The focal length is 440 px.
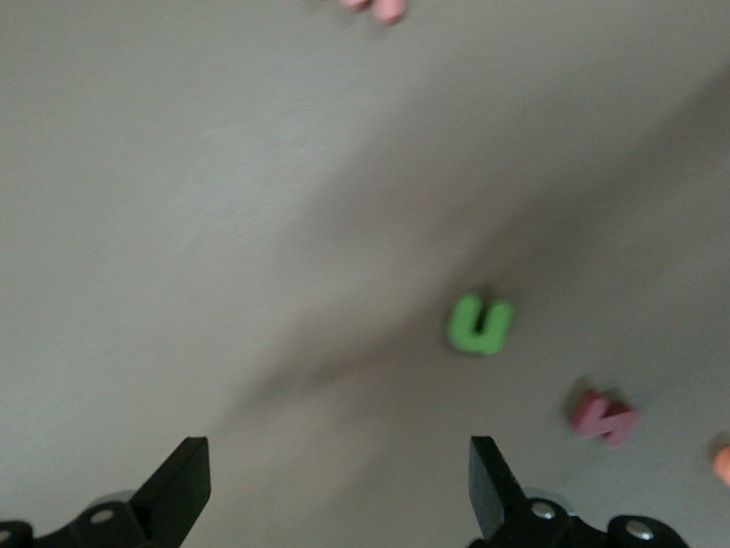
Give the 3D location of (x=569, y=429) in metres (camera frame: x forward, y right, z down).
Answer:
(0.214, 0.098, 0.074)

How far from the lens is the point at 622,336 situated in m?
0.203

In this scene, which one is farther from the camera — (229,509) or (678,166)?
(229,509)

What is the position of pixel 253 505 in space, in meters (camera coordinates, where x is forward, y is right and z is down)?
(0.228, -0.060, 0.117)

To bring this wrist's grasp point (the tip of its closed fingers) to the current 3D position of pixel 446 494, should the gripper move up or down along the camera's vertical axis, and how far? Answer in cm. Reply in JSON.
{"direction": "down", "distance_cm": 4.8}

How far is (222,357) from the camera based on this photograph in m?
0.209

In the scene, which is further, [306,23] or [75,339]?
[75,339]

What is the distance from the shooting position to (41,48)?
0.587 ft

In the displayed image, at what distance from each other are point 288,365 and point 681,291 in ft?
0.600

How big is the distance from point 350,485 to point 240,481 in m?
0.057

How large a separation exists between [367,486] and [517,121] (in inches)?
7.33

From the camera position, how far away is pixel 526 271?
19.6cm

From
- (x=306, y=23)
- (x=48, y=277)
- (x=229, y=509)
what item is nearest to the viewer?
(x=306, y=23)

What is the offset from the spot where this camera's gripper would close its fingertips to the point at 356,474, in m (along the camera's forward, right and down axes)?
(0.058, 0.004, 0.036)

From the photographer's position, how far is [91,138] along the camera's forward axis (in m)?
0.187

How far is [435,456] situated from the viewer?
21.9 cm

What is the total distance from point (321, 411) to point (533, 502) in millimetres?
125

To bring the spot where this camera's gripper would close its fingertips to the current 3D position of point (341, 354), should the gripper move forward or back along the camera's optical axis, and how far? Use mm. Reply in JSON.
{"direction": "forward", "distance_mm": 43}

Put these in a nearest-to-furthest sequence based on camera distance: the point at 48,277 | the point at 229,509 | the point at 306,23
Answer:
the point at 306,23, the point at 48,277, the point at 229,509

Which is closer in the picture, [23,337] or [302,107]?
[302,107]

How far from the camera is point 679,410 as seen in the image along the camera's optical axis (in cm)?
21.1

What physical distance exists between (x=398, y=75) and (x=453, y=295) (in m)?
0.096

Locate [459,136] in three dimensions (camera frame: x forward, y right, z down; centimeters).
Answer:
(18.4, 3.8, -5.9)

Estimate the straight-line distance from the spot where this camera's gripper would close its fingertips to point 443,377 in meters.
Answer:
0.066

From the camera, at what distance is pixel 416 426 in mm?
215

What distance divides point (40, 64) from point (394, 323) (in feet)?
0.603

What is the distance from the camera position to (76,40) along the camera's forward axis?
0.178 m
